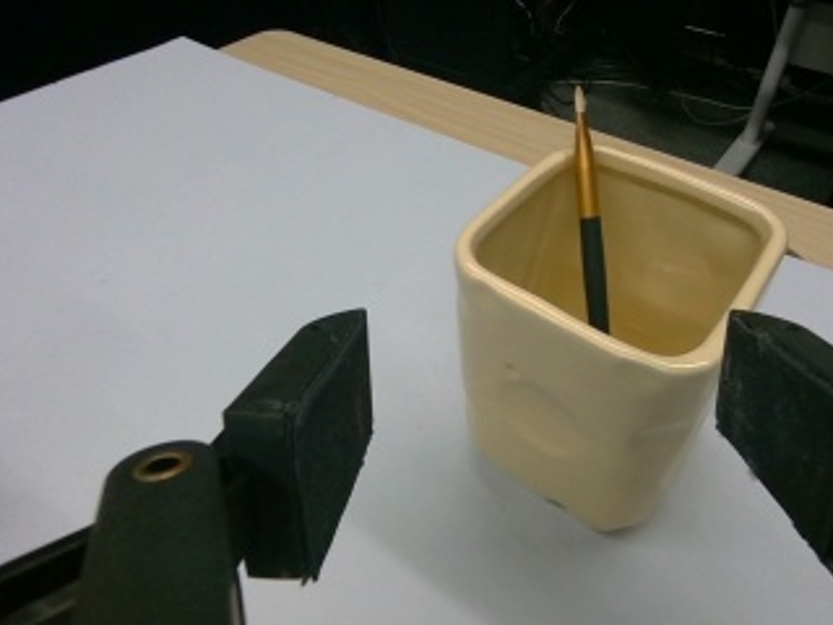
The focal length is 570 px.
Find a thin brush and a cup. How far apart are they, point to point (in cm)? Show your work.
Thin brush: at (587, 217), depth ≈ 19.4 cm
Cup: at (615, 352), depth ≈ 13.8 cm
Difference in the image plane ≈ 4.2 cm
Depth difference = 19.4 - 13.8 = 5.6 cm
Straight-line distance = √(difference in the image plane² + depth difference²) = √(4.2² + 5.6²) = 7.0 cm
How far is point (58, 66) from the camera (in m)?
1.099
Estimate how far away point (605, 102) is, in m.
1.802
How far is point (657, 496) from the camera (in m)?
0.195
